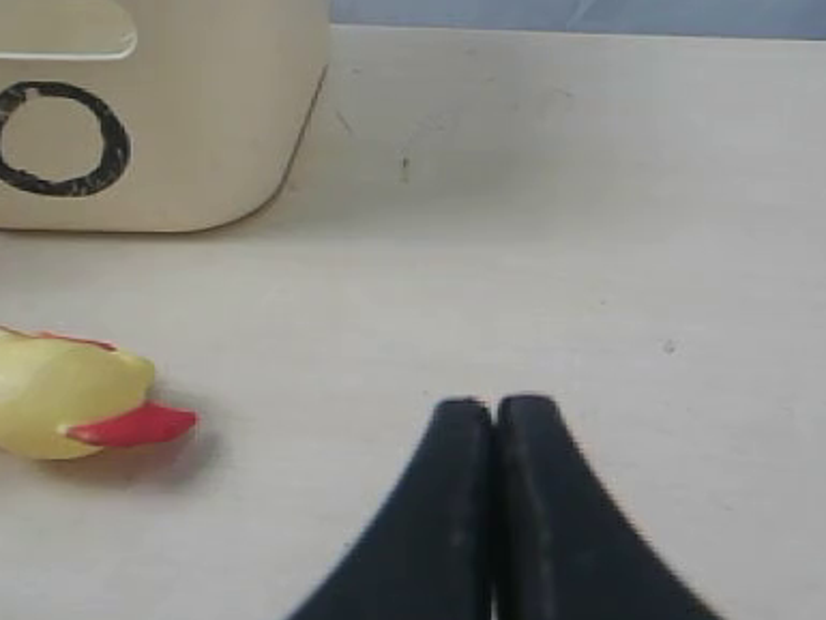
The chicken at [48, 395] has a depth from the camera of 34.8 centimeters.
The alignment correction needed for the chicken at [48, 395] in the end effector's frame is 14.3 centimeters to the left and 11.3 centimeters down.
